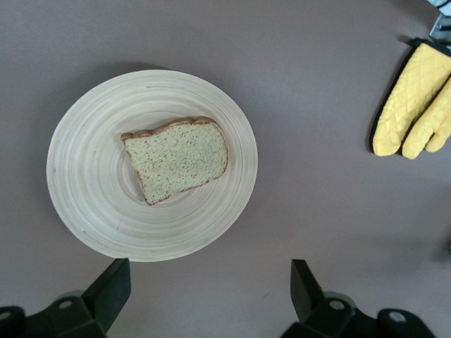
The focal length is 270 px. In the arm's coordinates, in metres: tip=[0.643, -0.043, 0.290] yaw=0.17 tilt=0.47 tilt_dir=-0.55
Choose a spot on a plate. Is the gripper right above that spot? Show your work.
Plate: pixel (97, 197)
Going straight down, the gripper lands at: (154, 151)
Error right in the picture ~ -0.089 m
Error up in the picture ~ -0.063 m
Picture right, in the arm's axes = (cos(yaw), sin(yaw)) = (cos(0.17), sin(0.17)) = (0.986, 0.169)
Picture up, in the arm's axes = (-sin(yaw), cos(yaw)) = (-0.169, 0.986)
Move = error right * picture right + error up * picture up = -0.089 * (0.986, 0.169) + (-0.063) * (-0.169, 0.986) = (-0.077, -0.077) m
New position = tip + move = (0.643, -0.043) + (-0.077, -0.077) = (0.566, -0.120) m
Length of the move = sqrt((-0.077)**2 + (-0.077)**2) = 0.109 m
Lined up (within 0.02 m)? 0.109 >= 0.02, so no
